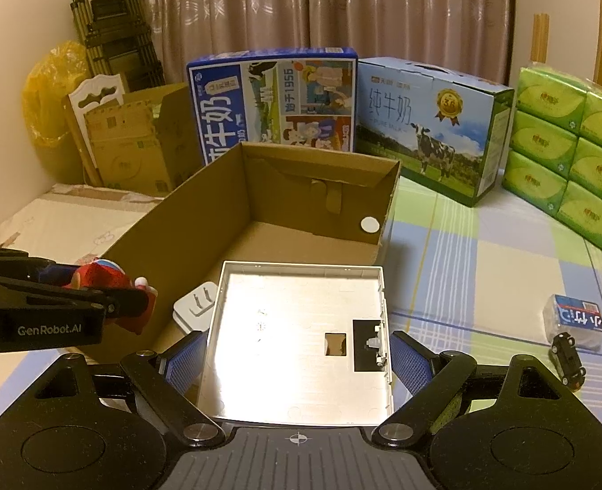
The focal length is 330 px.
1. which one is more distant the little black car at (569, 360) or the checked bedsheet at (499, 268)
The checked bedsheet
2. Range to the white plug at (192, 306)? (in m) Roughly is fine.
0.33 meters
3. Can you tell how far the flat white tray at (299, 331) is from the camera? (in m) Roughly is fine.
0.15 meters
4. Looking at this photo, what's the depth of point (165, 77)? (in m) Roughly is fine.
1.70 meters
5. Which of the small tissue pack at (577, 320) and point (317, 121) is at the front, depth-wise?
The small tissue pack at (577, 320)
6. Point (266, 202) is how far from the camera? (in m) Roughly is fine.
0.47 meters
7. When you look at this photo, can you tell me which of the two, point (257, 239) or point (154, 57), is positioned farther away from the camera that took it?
Point (154, 57)
